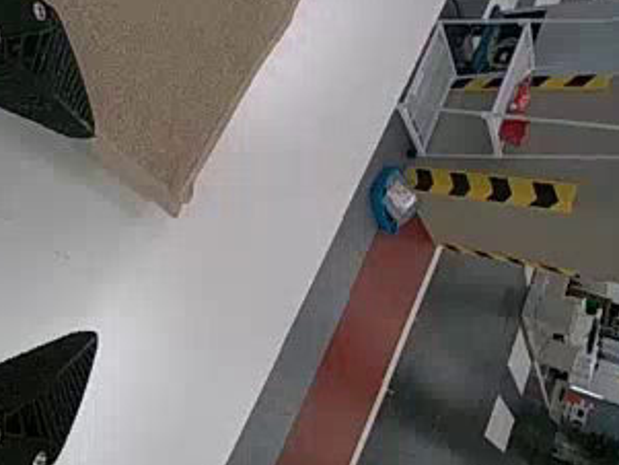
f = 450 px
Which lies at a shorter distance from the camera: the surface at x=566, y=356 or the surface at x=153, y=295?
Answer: Looks like the surface at x=153, y=295.
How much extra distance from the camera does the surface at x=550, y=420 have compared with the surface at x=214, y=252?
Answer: It's 10.58 m deeper.
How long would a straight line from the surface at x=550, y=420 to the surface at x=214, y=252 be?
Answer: The distance is about 12.78 m.
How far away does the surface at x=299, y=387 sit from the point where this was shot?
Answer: It's roughly 2.07 m from the lens.
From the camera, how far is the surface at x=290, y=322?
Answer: 0.49 m.
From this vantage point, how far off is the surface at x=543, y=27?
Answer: Close to 2.42 m.
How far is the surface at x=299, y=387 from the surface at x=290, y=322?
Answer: My estimate is 1.70 m.
